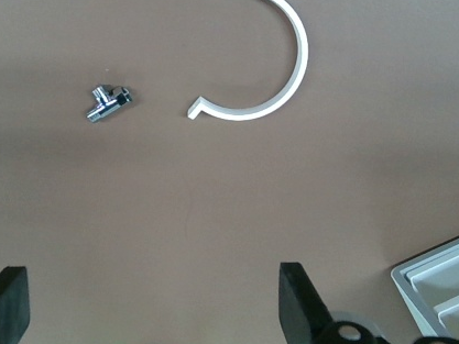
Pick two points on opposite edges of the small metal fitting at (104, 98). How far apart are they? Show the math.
Actual size ≈ 3.6 cm
Endpoints: (97, 86), (112, 112)
Apparent size = √((112 - 97)² + (112 - 86)²) = 30 px
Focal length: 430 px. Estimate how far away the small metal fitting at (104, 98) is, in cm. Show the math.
Depth = focal length · actual size / apparent size = 430 · 3.6 / 30 = 51.6 cm
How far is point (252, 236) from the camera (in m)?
0.58
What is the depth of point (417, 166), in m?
0.55
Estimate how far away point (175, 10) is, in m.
0.51
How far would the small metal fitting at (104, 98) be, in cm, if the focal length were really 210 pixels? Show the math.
Depth = focal length · actual size / apparent size = 210 · 3.6 / 30 = 25.2 cm
